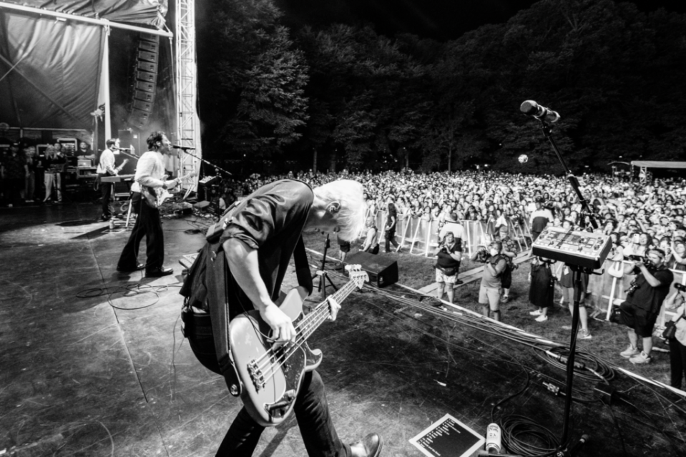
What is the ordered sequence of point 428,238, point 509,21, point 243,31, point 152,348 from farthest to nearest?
point 509,21 > point 243,31 > point 428,238 > point 152,348

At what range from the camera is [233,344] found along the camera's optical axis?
4.59 feet

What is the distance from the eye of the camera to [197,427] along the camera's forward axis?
2096 millimetres

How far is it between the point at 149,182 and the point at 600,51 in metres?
41.1

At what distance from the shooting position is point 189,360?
2.76 m

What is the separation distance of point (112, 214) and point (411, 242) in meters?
7.36

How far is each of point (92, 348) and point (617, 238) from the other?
820cm

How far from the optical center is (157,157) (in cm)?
426

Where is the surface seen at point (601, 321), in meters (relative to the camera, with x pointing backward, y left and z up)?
(-5.98, -4.23, -1.52)

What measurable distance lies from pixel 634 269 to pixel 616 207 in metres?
9.73

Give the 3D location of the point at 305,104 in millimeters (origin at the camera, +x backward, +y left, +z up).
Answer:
(-28125, 2921, 9533)

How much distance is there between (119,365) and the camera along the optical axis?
2641 millimetres

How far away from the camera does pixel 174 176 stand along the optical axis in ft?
38.3

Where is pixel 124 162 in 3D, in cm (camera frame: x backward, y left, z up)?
(-800, 478, 144)

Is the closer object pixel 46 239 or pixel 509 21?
pixel 46 239

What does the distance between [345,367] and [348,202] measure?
1.55m

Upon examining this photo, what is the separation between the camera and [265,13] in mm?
24516

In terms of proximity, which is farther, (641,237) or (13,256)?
(641,237)

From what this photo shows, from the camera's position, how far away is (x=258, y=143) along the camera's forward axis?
975 inches

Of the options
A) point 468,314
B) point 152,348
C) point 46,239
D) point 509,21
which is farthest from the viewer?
point 509,21

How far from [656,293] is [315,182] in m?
18.9

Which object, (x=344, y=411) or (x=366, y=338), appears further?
(x=366, y=338)

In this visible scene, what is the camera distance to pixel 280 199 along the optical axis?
1.50m
